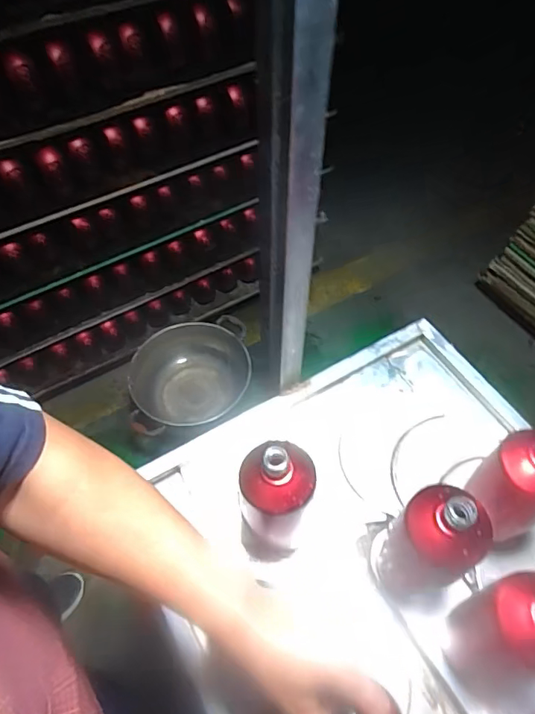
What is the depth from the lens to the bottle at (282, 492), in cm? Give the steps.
Opposite edges: (277, 440), (277, 559)
True size across the view ≈ 13.2 cm
Apparent size = 559 - 440 = 119 px
Focal length ≈ 500 px
Distance = focal length × true size / apparent size = 500 × 13.2 / 119 = 55.5 cm
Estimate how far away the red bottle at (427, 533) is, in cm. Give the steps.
Opposite edges: (382, 542), (493, 542)
True size across the view ≈ 11.7 cm
Apparent size = 493 - 382 = 111 px
Distance = focal length × true size / apparent size = 500 × 11.7 / 111 = 52.7 cm
